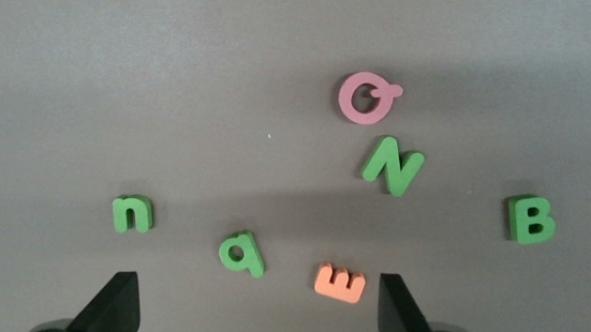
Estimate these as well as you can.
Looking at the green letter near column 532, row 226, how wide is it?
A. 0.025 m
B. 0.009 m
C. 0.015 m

A

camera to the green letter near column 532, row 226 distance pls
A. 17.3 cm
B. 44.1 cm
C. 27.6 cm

C

